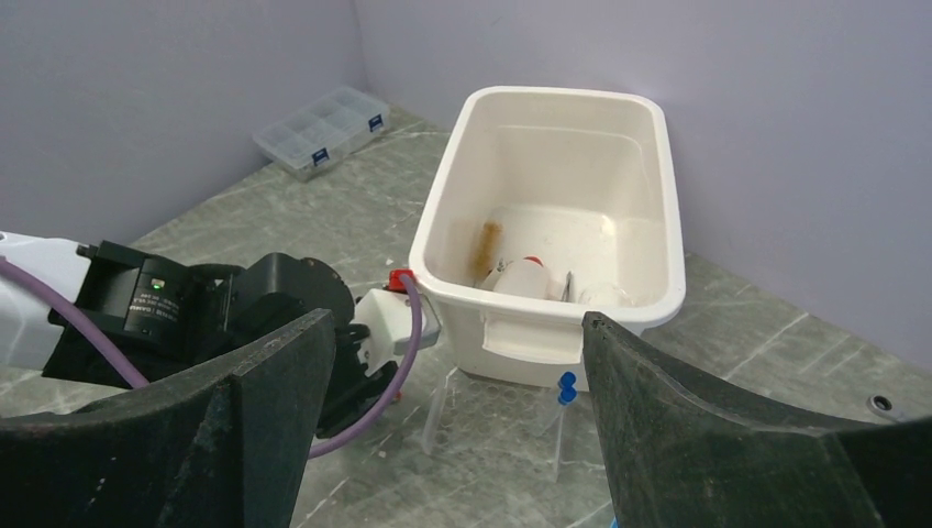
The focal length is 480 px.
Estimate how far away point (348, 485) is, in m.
0.463
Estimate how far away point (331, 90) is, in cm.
87.1
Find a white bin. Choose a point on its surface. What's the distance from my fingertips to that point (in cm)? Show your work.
Where the fingertips would meet: at (456, 321), depth ≈ 14.9 cm
White bin: at (554, 169), depth ≈ 63.8 cm
Forward = object depth - fingertip depth = 63.8 - 14.9 = 48.9 cm
Right of the fingertips ≈ 11.3 cm
Down from the fingertips ≈ -14.1 cm
Straight-line distance = sqrt(forward^2 + right^2 + down^2) = sqrt(48.9^2 + 11.3^2 + (-14.1)^2) = 52.1 cm
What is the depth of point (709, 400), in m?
0.079
